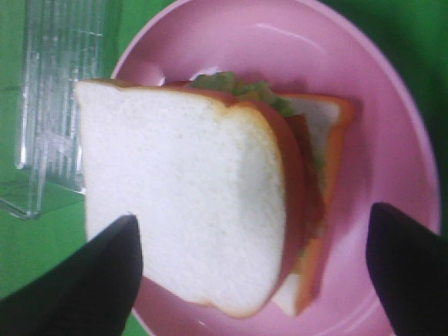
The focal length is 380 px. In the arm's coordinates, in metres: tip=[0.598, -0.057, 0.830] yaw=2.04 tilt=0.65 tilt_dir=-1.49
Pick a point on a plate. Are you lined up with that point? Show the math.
Plate: at (267, 31)
Where the gripper would land if lowered vertically: (320, 194)
Error right in the image ≈ -0.045 m
Error up in the image ≈ 0.075 m
Image right, in the arm's axes = (cos(yaw), sin(yaw)) = (cos(2.04), sin(2.04)) = (-0.452, 0.892)
Image up, in the arm's axes = (-sin(yaw), cos(yaw)) = (-0.892, -0.452)
Move = error right × image right + error up × image up = -0.045 × (-0.452, 0.892) + 0.075 × (-0.892, -0.452) = (-0.047, -0.074) m
Goal = tip + move = (0.598, -0.057) + (-0.047, -0.074) = (0.551, -0.131) m
Length of the move = √((-0.047)² + (-0.074)²) = 0.088 m
Lined up (within 0.02 m)? 0.088 ≥ 0.02, so no
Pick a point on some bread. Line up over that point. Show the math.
Bread: at (203, 162)
Where the gripper would land if lowered vertically: (320, 194)
Error right in the image ≈ -0.046 m
Error up in the image ≈ 0.012 m
Image right, in the arm's axes = (cos(yaw), sin(yaw)) = (cos(2.04), sin(2.04)) = (-0.452, 0.892)
Image up, in the arm's axes = (-sin(yaw), cos(yaw)) = (-0.892, -0.452)
Move = error right × image right + error up × image up = -0.046 × (-0.452, 0.892) + 0.012 × (-0.892, -0.452) = (0.010, -0.046) m
Goal = tip + move = (0.598, -0.057) + (0.010, -0.046) = (0.608, -0.103) m
Length of the move = √(0.010² + (-0.046)²) = 0.047 m
Lined up before moving (within 0.02 m)? 0.047 ≥ 0.02, so no
